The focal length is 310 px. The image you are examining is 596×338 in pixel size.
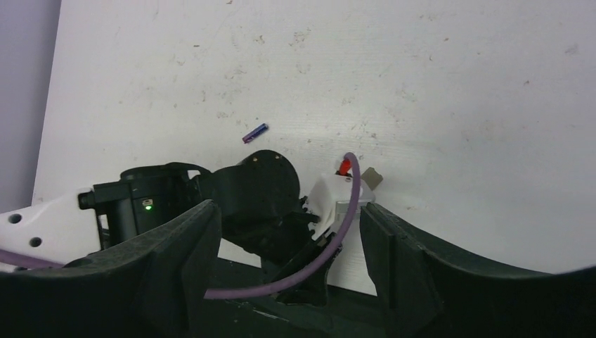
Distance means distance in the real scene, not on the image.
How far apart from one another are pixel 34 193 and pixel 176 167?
0.603 metres

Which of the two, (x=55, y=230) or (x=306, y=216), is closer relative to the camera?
(x=55, y=230)

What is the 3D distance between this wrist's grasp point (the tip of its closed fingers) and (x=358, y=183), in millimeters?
170

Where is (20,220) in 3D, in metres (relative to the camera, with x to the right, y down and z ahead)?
(-0.188, 0.035, 0.206)

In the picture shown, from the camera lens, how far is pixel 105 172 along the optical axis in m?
0.587

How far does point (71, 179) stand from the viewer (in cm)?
62.1

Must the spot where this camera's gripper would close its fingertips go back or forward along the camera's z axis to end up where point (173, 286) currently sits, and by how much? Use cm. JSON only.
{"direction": "back", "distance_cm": 5.6}

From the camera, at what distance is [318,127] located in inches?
17.26

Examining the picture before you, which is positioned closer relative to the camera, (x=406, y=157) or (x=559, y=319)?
(x=559, y=319)

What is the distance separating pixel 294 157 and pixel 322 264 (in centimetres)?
18.0

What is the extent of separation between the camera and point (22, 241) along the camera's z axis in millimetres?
202

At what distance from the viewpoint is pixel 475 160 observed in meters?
0.365

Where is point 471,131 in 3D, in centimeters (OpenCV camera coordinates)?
(21.4, -4.5, 36.8)

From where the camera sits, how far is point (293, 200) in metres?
0.250

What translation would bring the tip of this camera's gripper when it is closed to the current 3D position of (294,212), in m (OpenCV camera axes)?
(0.001, 0.025, 0.156)

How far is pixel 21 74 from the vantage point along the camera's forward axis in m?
0.641

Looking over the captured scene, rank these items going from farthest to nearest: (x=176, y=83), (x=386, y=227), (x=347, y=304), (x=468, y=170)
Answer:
1. (x=176, y=83)
2. (x=347, y=304)
3. (x=468, y=170)
4. (x=386, y=227)

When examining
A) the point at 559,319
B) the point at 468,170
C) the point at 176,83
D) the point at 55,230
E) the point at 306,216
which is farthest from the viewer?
the point at 176,83

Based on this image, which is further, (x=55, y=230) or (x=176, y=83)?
(x=176, y=83)

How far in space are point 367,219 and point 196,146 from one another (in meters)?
0.430

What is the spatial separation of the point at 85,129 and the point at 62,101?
10.4 cm

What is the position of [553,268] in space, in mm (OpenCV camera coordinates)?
(281, 109, 329)

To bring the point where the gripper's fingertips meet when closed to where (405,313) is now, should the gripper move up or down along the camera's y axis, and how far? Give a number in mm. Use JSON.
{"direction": "down", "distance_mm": 26}

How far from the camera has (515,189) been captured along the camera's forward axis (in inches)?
13.68

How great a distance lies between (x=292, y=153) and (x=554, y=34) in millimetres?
345

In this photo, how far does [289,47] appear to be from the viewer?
1.528ft

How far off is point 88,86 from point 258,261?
51.2cm
